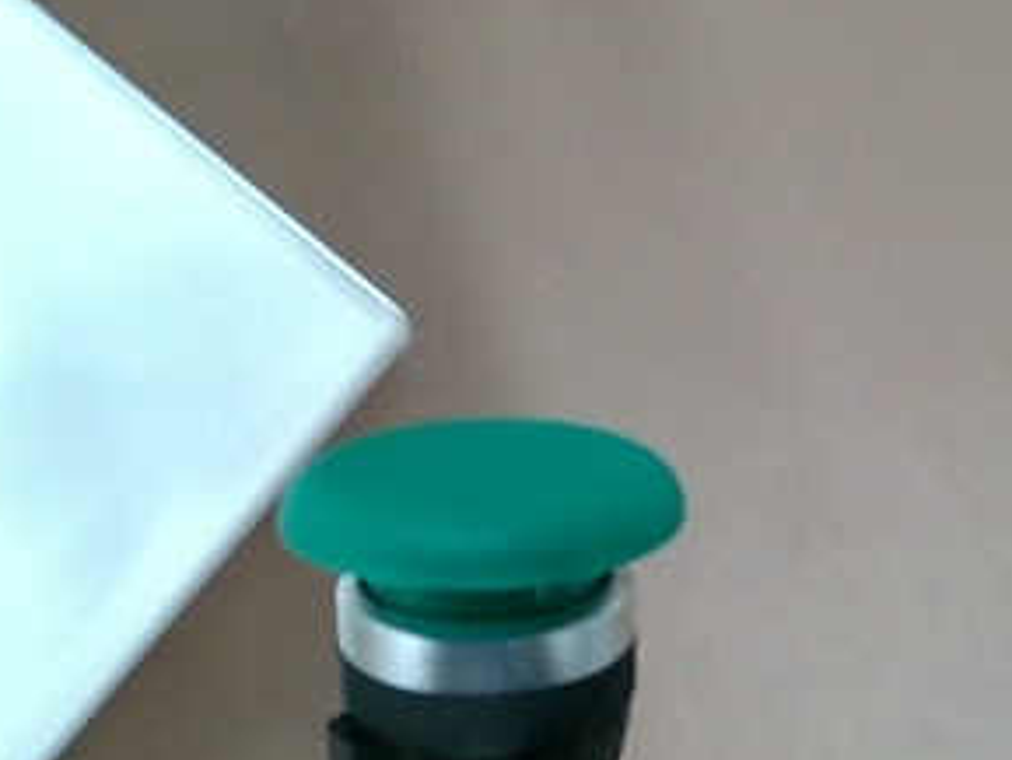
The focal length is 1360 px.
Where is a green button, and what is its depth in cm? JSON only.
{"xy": [470, 523], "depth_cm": 12.2}
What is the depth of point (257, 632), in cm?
41.0
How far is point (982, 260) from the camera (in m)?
0.407
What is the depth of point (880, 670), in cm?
40.4
